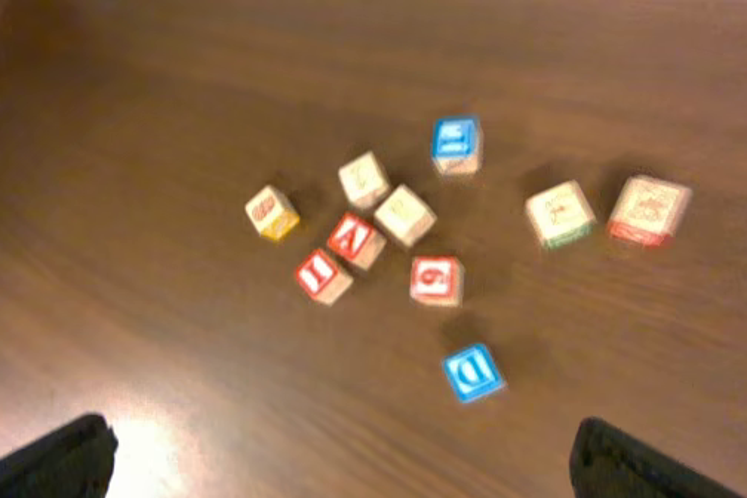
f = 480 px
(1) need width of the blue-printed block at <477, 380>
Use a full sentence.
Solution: The width across the blue-printed block at <477, 380> works out to 3.1 cm.
